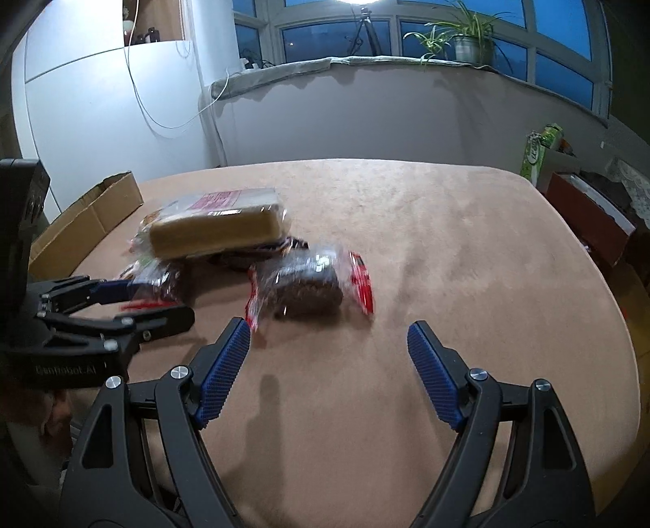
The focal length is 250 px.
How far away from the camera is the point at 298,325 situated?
0.154 meters

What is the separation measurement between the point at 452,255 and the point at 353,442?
15.7 centimetres

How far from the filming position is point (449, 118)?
596mm

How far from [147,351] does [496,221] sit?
332 millimetres

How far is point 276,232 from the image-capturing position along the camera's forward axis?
0.180m

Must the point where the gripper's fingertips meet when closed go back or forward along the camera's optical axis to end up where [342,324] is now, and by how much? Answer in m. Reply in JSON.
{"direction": "forward", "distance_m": 0.023}

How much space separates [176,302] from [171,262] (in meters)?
0.031

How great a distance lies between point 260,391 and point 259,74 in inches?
32.35

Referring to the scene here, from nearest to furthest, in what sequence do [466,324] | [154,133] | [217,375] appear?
[217,375] < [466,324] < [154,133]

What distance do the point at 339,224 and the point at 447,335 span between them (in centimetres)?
14.1

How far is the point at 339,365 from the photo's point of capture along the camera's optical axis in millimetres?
131

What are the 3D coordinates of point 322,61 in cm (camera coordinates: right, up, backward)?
(-0.9, 56.1, -55.8)

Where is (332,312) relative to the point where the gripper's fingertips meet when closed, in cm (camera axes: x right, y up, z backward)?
(0.3, 0.1, -3.0)

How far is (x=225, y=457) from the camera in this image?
91 mm

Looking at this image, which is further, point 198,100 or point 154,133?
point 198,100

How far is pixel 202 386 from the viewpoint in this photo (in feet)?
0.215

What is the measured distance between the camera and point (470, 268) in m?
0.174

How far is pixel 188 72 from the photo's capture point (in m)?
0.559

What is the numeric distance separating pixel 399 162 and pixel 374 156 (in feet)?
1.407

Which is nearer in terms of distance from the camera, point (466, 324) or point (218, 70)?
point (466, 324)

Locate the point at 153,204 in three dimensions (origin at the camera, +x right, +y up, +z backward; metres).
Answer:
(-0.284, 0.087, -0.337)

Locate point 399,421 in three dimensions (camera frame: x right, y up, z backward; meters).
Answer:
(0.037, -0.082, -0.103)

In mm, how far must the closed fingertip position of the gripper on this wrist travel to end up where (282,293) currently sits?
38

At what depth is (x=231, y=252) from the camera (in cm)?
18.3

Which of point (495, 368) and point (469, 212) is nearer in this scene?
point (495, 368)

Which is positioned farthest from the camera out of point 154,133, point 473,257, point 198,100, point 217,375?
point 198,100

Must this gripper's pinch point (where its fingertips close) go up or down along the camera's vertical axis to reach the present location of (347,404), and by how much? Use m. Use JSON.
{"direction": "down", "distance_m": 0.039}
